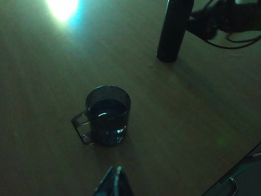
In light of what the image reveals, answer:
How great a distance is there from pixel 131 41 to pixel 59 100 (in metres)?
0.306

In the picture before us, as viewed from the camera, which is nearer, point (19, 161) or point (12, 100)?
point (19, 161)

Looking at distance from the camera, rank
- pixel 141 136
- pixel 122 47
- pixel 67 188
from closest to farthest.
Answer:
pixel 67 188
pixel 141 136
pixel 122 47

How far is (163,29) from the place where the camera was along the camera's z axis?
1.647 ft

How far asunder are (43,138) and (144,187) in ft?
0.692

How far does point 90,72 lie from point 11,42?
261 mm

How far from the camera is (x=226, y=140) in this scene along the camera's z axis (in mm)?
403

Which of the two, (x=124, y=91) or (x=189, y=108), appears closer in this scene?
(x=124, y=91)

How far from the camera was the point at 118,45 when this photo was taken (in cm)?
58.2

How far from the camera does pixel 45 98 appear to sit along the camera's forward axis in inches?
16.92

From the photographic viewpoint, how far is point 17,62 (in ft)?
1.625

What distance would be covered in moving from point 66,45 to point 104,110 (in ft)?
0.998

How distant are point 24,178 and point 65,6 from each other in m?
0.591

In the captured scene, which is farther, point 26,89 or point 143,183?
point 26,89

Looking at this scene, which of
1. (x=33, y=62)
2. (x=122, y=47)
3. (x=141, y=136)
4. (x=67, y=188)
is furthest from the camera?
(x=122, y=47)

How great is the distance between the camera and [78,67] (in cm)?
50.6

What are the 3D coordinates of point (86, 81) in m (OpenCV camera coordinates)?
(-0.111, -0.043, 0.476)

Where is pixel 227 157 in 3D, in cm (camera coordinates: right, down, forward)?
(19.6, 12.0, 37.8)

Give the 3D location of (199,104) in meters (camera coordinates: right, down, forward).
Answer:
(0.170, 0.016, 0.461)

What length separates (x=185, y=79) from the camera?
0.513 meters

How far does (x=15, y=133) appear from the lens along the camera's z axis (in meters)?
0.367

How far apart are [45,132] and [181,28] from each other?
15.69 inches

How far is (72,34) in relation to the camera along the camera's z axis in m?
0.590
